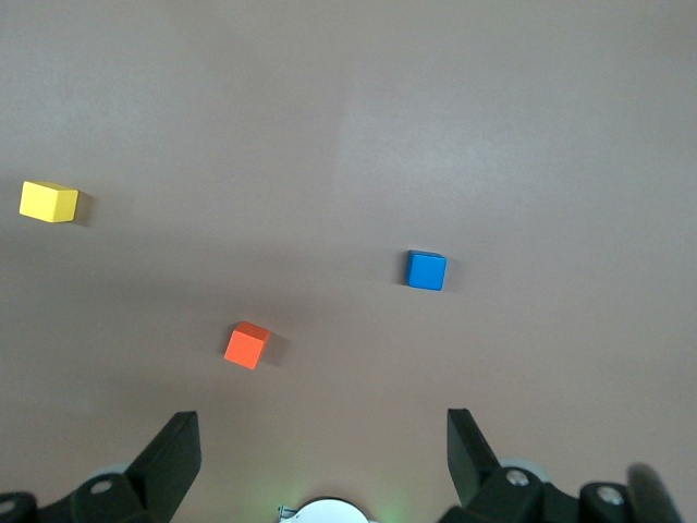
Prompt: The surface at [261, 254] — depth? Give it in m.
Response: 0.664 metres

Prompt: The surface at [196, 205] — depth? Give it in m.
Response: 0.653 metres

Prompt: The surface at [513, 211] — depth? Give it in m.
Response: 0.646 metres

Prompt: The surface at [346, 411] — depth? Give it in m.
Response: 0.704 metres

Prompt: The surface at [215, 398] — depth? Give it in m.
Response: 0.705 metres

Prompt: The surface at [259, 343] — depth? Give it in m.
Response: 0.637 metres

